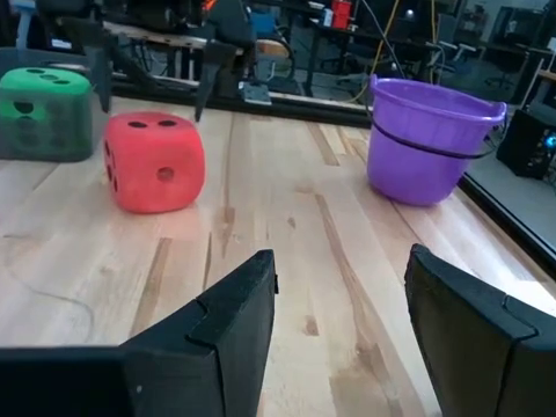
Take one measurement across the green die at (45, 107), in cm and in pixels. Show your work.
True span ~ 10.2 cm
Edge pixels: (45, 68), (45, 159)
Span in the image = 159 - 68 = 91 px
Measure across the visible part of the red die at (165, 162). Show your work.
True span ~ 8.9 cm
Edge pixels: (105, 162), (204, 162)
Span in the image = 204 - 105 = 99 px
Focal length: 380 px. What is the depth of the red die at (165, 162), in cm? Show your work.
Depth = focal length * true span / span in the image = 380 * 8.9 / 99 = 34.2 cm
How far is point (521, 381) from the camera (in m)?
0.057
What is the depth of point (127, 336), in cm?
25.2
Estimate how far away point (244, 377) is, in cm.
7.5
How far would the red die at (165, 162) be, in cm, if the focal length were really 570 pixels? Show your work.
Depth = focal length * true span / span in the image = 570 * 8.9 / 99 = 51.2 cm
